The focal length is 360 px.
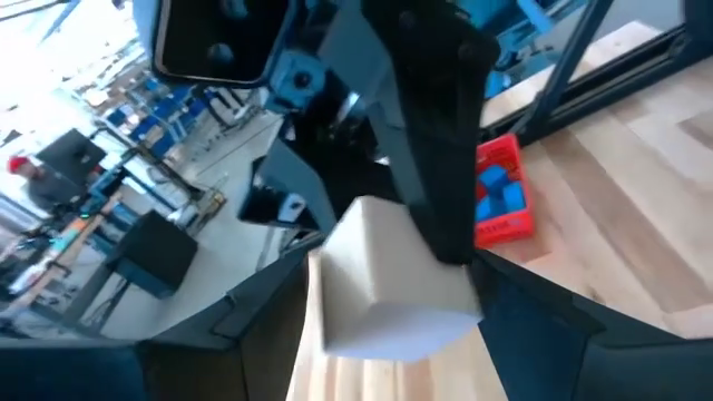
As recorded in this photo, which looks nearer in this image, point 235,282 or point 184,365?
point 184,365

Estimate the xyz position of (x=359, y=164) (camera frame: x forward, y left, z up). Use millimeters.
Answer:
(155, 0, 17)

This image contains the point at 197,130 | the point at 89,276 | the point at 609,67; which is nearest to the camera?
the point at 609,67

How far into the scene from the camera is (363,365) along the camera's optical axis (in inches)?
18.08

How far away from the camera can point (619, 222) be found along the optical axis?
387 mm

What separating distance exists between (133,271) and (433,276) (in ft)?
11.49

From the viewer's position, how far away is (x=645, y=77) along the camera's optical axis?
0.48m

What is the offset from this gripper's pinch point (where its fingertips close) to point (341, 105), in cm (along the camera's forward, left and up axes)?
(4.3, 1.8, 6.1)

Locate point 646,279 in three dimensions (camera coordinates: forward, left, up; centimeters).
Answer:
(33.6, -27.1, -7.1)

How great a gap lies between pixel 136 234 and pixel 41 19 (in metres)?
2.82

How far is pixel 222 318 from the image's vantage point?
0.213ft

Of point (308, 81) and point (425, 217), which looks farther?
point (308, 81)

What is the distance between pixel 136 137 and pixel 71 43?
126.2cm

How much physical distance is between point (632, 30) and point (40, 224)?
405.7 cm

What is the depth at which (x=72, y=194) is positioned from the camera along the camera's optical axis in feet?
10.45

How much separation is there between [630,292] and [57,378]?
0.42 metres

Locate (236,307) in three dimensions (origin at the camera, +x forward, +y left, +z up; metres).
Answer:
(0.069, 0.023, -0.020)

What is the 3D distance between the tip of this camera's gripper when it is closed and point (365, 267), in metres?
0.03

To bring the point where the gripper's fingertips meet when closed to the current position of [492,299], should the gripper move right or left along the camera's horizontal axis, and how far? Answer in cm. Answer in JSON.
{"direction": "right", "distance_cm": 2.3}

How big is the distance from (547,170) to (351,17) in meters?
0.47

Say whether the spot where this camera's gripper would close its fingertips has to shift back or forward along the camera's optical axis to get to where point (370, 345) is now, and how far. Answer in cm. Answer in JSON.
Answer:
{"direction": "back", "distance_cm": 2.1}

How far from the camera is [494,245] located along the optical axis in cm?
46.5

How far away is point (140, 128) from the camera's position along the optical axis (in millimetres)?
4479

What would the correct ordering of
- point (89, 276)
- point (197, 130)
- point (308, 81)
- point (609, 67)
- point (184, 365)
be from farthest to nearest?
point (197, 130)
point (89, 276)
point (609, 67)
point (308, 81)
point (184, 365)

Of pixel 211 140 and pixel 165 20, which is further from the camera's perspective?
pixel 211 140

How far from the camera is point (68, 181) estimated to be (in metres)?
3.09

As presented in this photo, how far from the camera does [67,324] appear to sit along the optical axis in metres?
2.78
